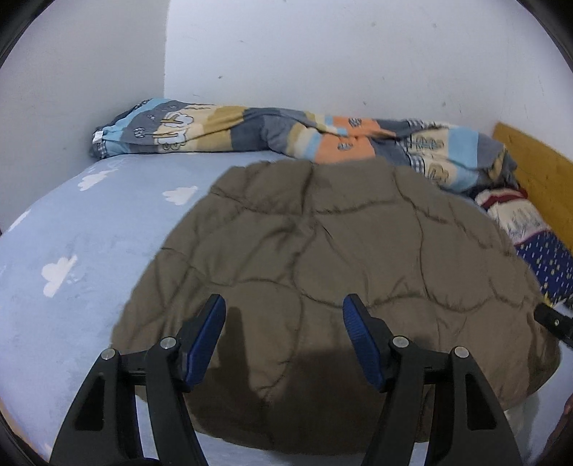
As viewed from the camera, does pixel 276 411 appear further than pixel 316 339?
No

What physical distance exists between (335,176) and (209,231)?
141 mm

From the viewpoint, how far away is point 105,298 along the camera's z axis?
19.9 centimetres

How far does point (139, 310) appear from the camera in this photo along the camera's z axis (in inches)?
5.05

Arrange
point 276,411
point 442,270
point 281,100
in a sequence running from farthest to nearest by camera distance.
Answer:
point 281,100 > point 442,270 > point 276,411

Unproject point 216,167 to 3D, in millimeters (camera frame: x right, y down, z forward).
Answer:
(-183, -172, 543)

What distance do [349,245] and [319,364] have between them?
0.091 meters

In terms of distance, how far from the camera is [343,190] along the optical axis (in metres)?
0.212

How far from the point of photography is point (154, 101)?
76.2 centimetres

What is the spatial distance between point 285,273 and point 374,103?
42.38 inches

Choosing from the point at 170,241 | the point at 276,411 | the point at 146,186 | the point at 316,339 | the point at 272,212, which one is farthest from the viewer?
the point at 146,186

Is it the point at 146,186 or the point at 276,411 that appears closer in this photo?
the point at 276,411

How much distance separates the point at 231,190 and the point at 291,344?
0.600 feet

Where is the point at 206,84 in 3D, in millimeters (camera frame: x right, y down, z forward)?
(-413, -784, 921)

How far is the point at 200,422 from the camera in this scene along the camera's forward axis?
0.089 m

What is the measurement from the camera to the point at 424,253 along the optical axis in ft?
0.500

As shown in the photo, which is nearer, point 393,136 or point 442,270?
point 442,270

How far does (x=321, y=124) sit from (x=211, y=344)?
0.698 meters

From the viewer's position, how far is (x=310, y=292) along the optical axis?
14.6 centimetres

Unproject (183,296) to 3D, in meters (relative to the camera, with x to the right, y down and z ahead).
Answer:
(-0.075, 0.045, 0.145)

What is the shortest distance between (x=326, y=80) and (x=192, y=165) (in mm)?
766

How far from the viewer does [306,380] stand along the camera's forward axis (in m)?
0.105

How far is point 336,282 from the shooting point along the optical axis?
5.85 inches
